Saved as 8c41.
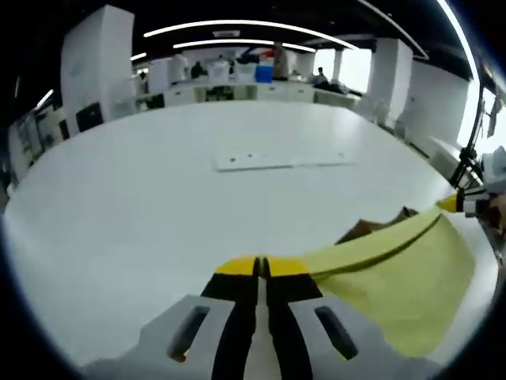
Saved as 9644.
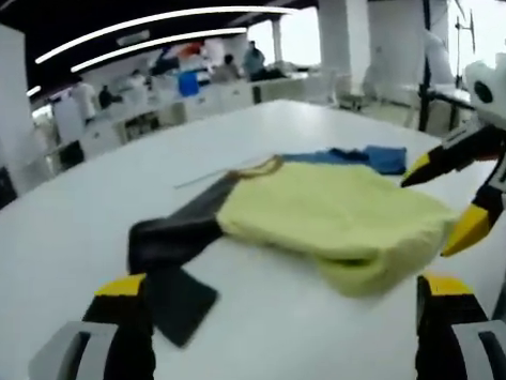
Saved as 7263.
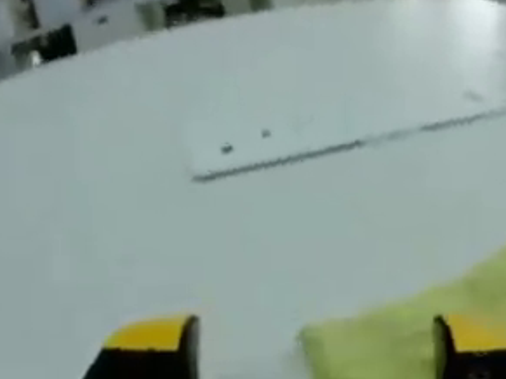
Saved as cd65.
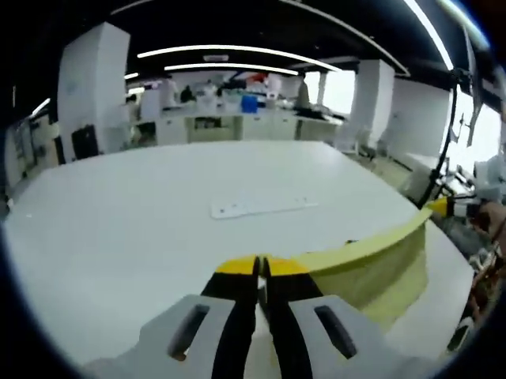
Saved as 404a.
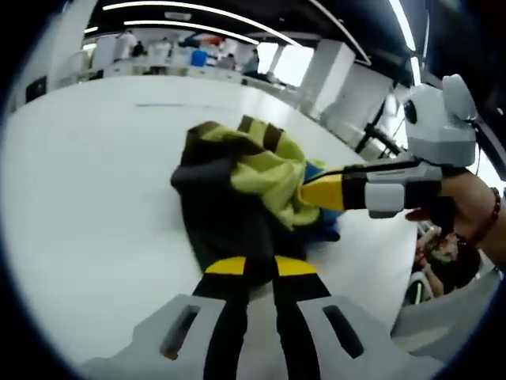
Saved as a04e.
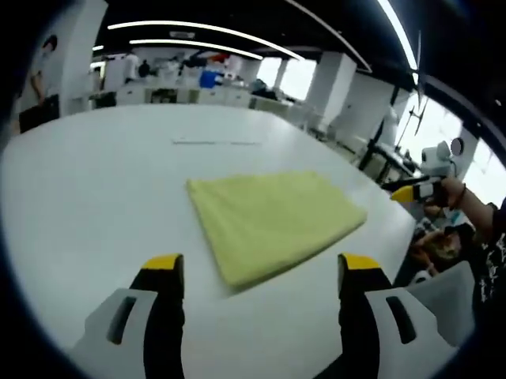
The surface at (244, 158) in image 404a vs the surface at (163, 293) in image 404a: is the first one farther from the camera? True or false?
True
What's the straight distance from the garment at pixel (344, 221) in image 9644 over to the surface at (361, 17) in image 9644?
468 centimetres
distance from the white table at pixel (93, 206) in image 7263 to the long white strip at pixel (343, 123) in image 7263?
20 centimetres
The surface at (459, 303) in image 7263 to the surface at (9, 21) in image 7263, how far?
243 centimetres
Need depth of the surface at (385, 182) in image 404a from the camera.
9 centimetres
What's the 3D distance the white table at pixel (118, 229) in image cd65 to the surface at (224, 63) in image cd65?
678 centimetres
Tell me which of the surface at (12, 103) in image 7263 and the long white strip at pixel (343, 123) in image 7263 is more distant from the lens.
The surface at (12, 103) in image 7263
